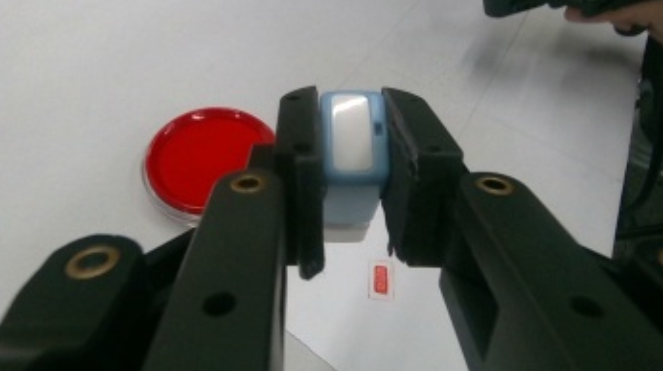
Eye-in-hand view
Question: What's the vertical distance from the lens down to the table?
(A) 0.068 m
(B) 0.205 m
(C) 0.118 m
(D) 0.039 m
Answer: B

